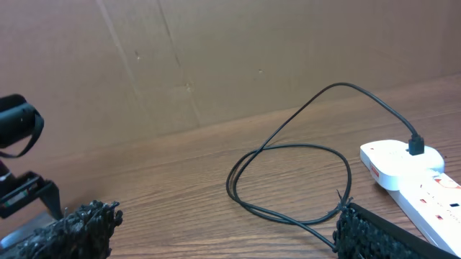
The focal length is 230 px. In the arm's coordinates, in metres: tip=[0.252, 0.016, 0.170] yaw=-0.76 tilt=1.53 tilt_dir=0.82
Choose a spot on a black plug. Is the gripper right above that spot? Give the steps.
Black plug: at (416, 141)
Going straight down, the gripper lands: below the picture
Error right in the picture ≈ 0.191 m
Error up in the picture ≈ 0.161 m
Picture right, in the arm's axes = (cos(yaw), sin(yaw)) = (cos(-0.76), sin(-0.76)) = (0.725, -0.689)
Picture up, in the arm's axes = (-sin(yaw), cos(yaw)) = (0.689, 0.725)
Move = error right * picture right + error up * picture up = 0.191 * (0.725, -0.689) + 0.161 * (0.689, 0.725) = (0.249, -0.015) m
New position = tip + move = (0.252, 0.016) + (0.249, -0.015) = (0.501, 0.001) m
Length of the move = sqrt(0.249^2 + (-0.015)^2) = 0.249 m
Lined up (within 0.02 m)? 0.249 >= 0.02, so no
